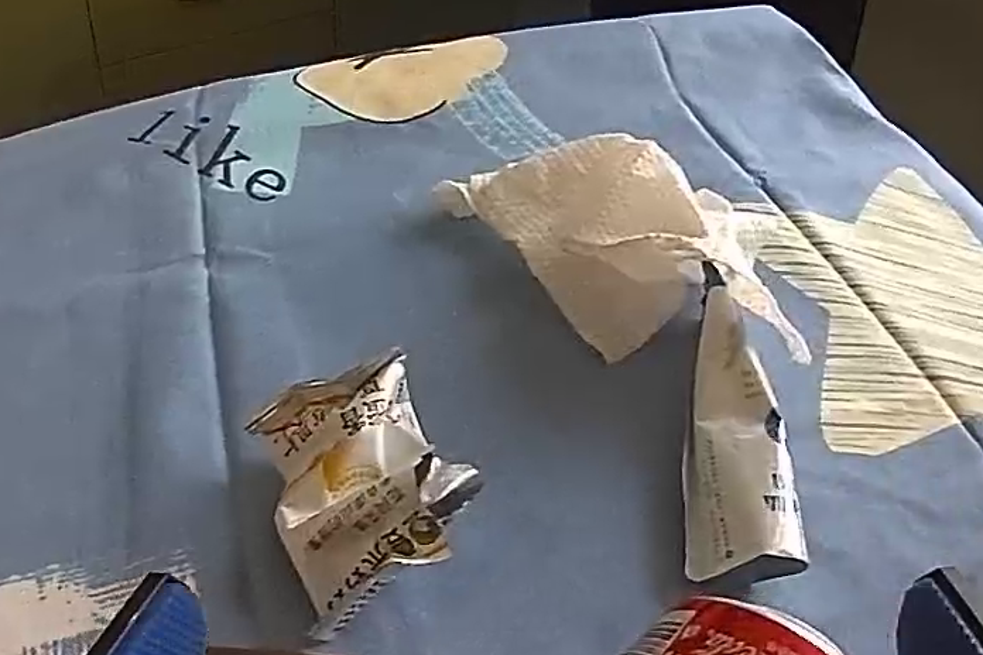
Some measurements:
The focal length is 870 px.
Operator: Suppose the crumpled snack wrapper stays put and the flattened silver packet at (x=740, y=465) is blown toward it. Would the flattened silver packet at (x=740, y=465) drift to the right in the photo?
A. no
B. yes
Robot: A.
Operator: Rotate this picture by 180°. Which side is the flattened silver packet at (x=740, y=465) on relative to the crumpled snack wrapper, left or right?
A. left
B. right
Robot: A.
